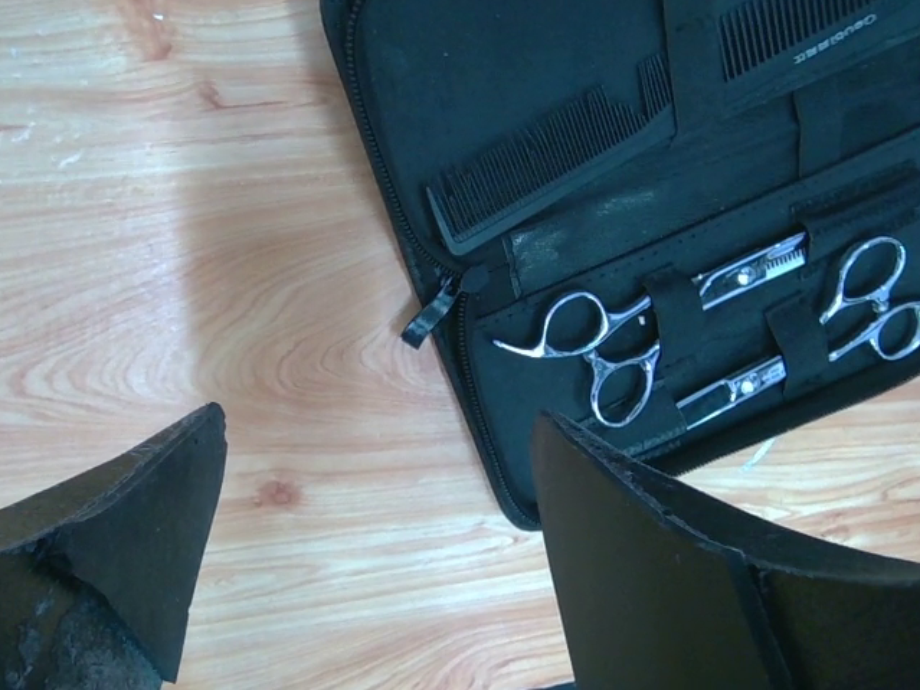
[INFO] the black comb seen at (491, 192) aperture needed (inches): 1.0
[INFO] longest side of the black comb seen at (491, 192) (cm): 8.8
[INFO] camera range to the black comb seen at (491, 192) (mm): 204
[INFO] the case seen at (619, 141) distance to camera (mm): 206
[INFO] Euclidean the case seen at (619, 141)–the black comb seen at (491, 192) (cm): 4.7
